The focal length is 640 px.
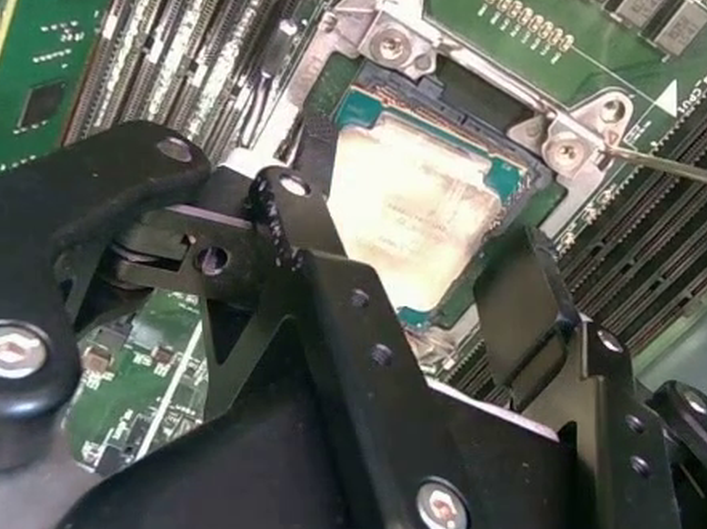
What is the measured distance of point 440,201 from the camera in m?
0.14

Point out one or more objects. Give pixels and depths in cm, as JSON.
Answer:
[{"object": "cpu", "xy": [424, 202], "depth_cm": 14.5}]

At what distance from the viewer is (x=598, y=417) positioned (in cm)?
9.1

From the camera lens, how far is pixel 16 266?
0.07m

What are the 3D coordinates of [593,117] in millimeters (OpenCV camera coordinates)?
(54, -33, 140)

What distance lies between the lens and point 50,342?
0.06m

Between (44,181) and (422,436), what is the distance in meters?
0.06

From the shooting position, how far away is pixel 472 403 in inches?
3.53

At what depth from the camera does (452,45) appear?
5.18 inches

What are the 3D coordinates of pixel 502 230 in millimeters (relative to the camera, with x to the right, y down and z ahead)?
(36, -8, 154)

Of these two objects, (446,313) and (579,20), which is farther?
(446,313)

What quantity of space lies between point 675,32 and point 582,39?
18mm

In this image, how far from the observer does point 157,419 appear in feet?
0.68

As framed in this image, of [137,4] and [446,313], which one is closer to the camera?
[137,4]

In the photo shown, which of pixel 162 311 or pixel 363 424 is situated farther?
pixel 162 311

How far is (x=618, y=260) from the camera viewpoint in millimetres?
162

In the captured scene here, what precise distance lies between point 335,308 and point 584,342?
55 millimetres

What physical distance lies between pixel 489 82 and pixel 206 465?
0.10m
